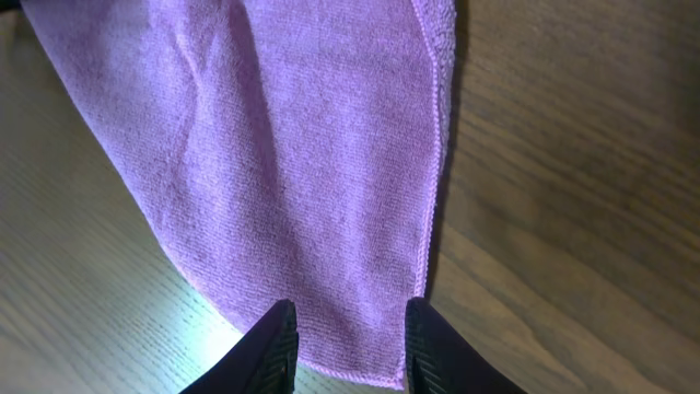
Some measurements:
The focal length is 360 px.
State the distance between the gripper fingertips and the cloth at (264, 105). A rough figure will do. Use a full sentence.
Measured at the fingertips, my distance to the cloth at (264, 105) is 14 centimetres.
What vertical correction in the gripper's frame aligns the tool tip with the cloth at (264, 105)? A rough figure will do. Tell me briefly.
The gripper should go 3 centimetres up.
